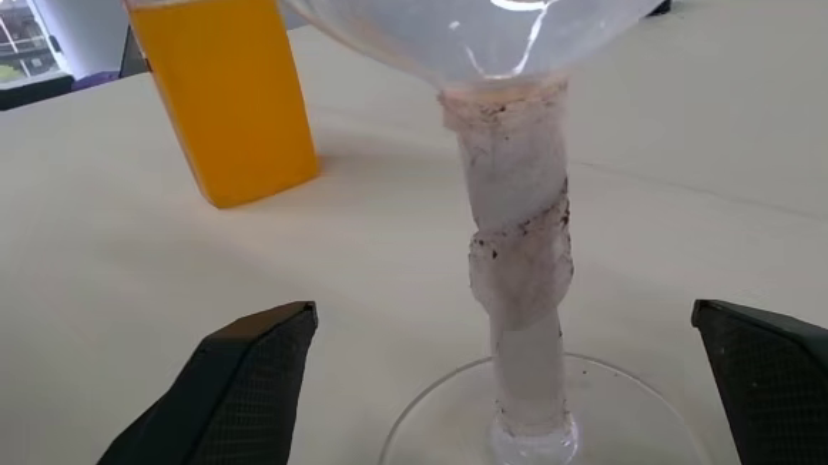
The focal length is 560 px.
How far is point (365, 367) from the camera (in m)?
0.144
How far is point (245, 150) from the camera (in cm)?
24.7
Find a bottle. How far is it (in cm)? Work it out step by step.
Pixel: (207, 22)
Edge pixels: (153, 71), (281, 19)
Apparent size = sqrt((281 - 153)^2 + (71 - 19)^2) = 138 px
Physical size: about 5.5 cm
Distance from the camera = focal length * physical size / apparent size = 560 * 5.5 / 138 = 22.3 cm
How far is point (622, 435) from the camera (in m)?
0.116
